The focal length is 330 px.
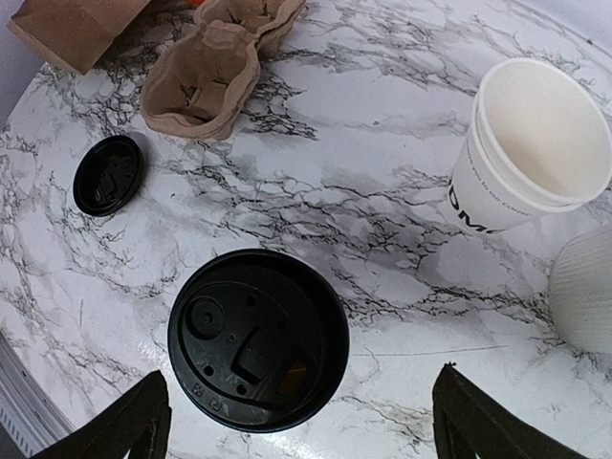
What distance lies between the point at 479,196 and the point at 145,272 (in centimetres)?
27.8

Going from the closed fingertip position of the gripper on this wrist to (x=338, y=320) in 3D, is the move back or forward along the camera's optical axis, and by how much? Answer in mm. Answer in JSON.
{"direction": "forward", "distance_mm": 45}

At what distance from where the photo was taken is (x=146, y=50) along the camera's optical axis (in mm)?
367

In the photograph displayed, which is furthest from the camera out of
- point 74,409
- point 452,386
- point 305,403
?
point 74,409

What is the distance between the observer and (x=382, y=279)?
248 mm

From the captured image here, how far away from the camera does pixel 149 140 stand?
12.63 inches

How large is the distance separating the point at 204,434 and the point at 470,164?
11.31 inches

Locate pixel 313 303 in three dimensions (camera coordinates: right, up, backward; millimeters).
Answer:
(6, -31, -133)

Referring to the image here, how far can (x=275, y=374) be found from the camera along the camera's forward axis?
0.419 feet

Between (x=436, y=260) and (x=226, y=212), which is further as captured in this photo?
(x=226, y=212)

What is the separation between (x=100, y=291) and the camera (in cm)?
28.5

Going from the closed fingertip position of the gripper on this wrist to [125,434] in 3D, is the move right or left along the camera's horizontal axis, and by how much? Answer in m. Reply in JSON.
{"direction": "left", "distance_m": 0.045}

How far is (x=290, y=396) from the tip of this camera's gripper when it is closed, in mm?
36

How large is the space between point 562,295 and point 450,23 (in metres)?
0.31

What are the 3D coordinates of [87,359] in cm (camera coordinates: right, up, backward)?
(-21.4, -13.4, -26.9)

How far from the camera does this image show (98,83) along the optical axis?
0.37m

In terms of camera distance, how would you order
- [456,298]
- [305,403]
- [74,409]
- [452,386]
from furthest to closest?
[74,409] → [456,298] → [305,403] → [452,386]

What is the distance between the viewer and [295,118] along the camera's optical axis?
29.7 centimetres

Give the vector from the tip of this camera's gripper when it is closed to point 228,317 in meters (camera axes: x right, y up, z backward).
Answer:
(-0.032, 0.012, -0.044)

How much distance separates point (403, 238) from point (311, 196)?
8.3 centimetres

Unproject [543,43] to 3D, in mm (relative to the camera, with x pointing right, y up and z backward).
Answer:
(299, 223, -280)

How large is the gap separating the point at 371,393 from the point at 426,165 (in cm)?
19.2

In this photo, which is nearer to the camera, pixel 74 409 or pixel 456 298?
pixel 456 298

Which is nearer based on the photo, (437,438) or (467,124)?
(437,438)

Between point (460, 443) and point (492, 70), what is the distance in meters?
0.17

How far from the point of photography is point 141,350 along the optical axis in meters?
0.26

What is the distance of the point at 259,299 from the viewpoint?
0.14 meters
